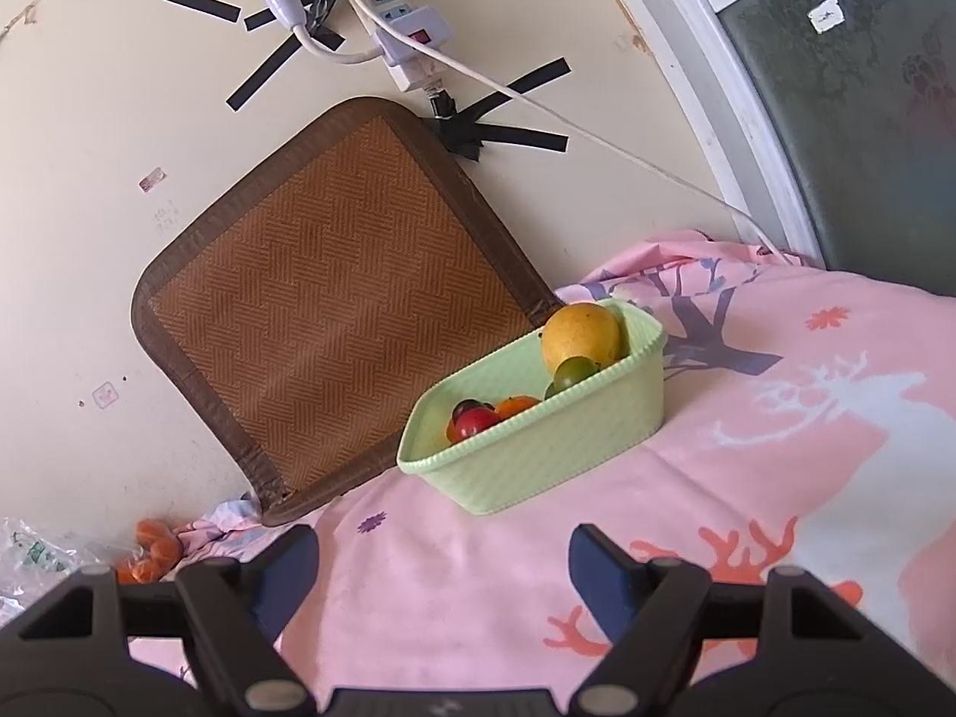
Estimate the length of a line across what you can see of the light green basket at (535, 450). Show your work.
True span ≈ 15.2 cm
Edges: (413, 474), (662, 350)
Apparent span = √((662 − 413)² + (474 − 350)²) = 278 px
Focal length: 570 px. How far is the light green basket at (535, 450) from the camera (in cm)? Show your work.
Distance = focal length × true span / apparent span = 570 × 15.2 / 278 = 31.2 cm
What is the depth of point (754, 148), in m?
0.465
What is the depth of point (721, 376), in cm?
31.9
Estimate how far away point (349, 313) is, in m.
0.571
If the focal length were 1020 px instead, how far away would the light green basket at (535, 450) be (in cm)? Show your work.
Distance = focal length × true span / apparent span = 1020 × 15.2 / 278 = 55.8 cm
